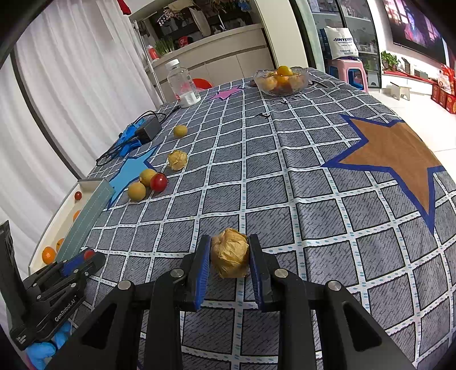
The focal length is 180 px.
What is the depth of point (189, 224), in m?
0.163
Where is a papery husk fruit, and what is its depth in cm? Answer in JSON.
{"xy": [230, 253], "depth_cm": 10.1}
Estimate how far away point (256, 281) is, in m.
0.071
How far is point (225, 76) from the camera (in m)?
1.297
